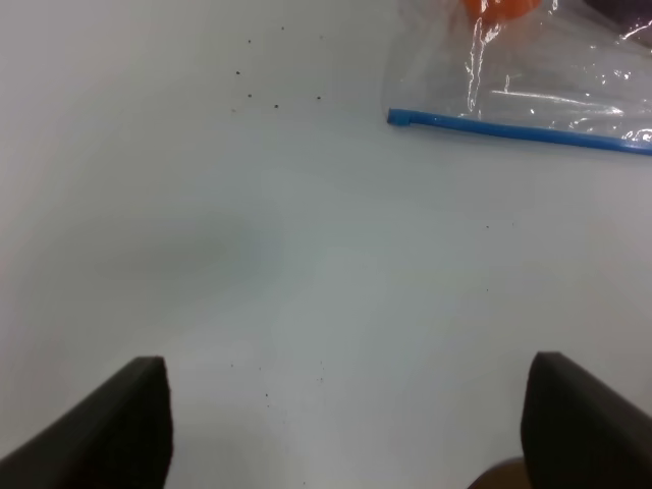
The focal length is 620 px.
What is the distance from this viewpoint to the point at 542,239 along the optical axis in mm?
422

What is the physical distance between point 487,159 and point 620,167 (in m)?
0.098

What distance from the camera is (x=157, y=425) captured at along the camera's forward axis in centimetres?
11.5

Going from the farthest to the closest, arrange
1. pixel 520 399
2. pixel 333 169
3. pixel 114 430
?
pixel 333 169 > pixel 520 399 > pixel 114 430

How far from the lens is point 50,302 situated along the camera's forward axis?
1.284 feet

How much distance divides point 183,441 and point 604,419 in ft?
0.950

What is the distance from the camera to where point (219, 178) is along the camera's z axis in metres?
0.446

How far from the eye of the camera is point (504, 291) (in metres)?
0.398

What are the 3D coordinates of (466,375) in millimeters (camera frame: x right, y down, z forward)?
(80, 75, 366)

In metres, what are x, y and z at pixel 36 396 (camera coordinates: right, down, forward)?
(-0.168, 0.084, 0.355)

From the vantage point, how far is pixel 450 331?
0.382m

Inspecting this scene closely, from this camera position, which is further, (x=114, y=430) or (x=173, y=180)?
(x=173, y=180)

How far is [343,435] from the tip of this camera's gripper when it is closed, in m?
0.234

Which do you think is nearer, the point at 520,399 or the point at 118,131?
the point at 520,399

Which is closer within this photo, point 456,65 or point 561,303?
point 561,303

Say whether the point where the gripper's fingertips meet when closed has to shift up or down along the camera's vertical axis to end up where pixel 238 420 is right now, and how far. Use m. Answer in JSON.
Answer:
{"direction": "down", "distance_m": 0.067}

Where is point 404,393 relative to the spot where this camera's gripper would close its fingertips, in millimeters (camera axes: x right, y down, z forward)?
(39, 54, 236)

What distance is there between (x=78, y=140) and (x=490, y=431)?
13.75 inches

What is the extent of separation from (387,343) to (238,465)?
0.111 metres

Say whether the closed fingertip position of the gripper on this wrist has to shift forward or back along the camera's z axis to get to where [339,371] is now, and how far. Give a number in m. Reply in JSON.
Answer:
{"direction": "forward", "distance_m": 0.243}

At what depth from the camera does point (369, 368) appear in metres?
0.368

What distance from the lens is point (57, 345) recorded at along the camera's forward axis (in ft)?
1.227

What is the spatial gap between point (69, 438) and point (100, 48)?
1.588ft

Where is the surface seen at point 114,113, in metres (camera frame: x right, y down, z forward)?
(-0.165, -0.103, 0.474)

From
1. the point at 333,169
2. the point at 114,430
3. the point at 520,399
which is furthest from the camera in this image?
the point at 333,169

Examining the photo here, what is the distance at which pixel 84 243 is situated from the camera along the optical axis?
0.415 meters

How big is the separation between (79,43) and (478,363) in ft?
1.323
